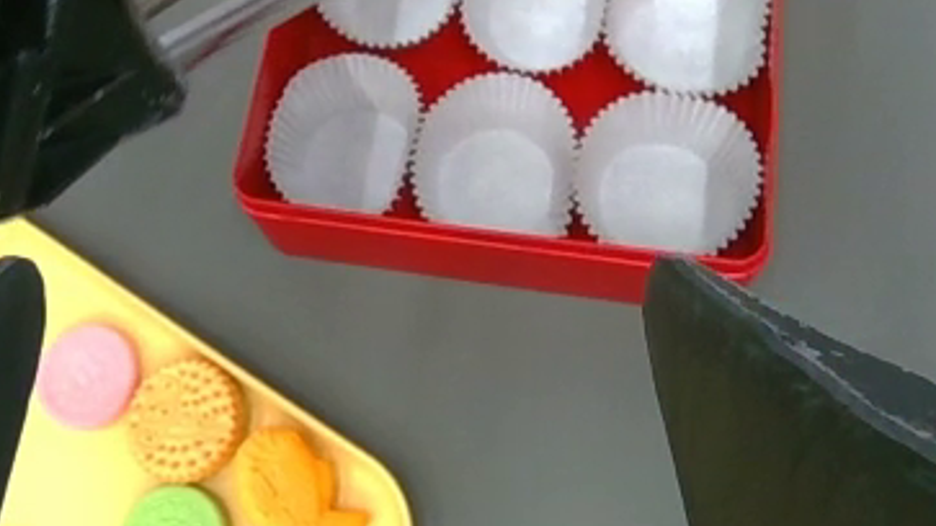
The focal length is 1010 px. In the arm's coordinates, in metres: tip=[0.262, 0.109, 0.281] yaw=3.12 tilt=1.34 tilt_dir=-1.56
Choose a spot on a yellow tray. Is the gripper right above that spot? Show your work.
Yellow tray: at (76, 480)
Where the gripper would land: (465, 500)
Offset right in the picture ≈ -0.158 m
Offset up in the picture ≈ 0.011 m
Picture right, in the arm's axes = (cos(yaw), sin(yaw)) = (cos(3.12), sin(3.12)) = (-1.000, 0.022)
Picture up, in the arm's axes = (-sin(yaw), cos(yaw)) = (-0.022, -1.000)
Move = offset right * picture right + offset up * picture up = -0.158 * (-1.000, 0.022) + 0.011 * (-0.022, -1.000) = (0.158, -0.014) m
Goal = tip + move = (0.262, 0.109) + (0.158, -0.014) = (0.420, 0.095) m
Length of the move = sqrt(0.158^2 + (-0.014)^2) = 0.159 m
Lined up (within 0.02 m)? 0.159 >= 0.02, so no
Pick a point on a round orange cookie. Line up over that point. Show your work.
Round orange cookie: at (186, 416)
Where the gripper would land: (465, 500)
Offset right in the picture ≈ -0.109 m
Offset up in the picture ≈ 0.034 m
Picture right, in the arm's axes = (cos(yaw), sin(yaw)) = (cos(3.12), sin(3.12)) = (-1.000, 0.022)
Picture up, in the arm's axes = (-sin(yaw), cos(yaw)) = (-0.022, -1.000)
Move = offset right * picture right + offset up * picture up = -0.109 * (-1.000, 0.022) + 0.034 * (-0.022, -1.000) = (0.108, -0.036) m
Goal = tip + move = (0.262, 0.109) + (0.108, -0.036) = (0.370, 0.073) m
Length of the move = sqrt(0.108^2 + (-0.036)^2) = 0.114 m
Lined up already (within 0.02 m)? 0.114 >= 0.02, so no
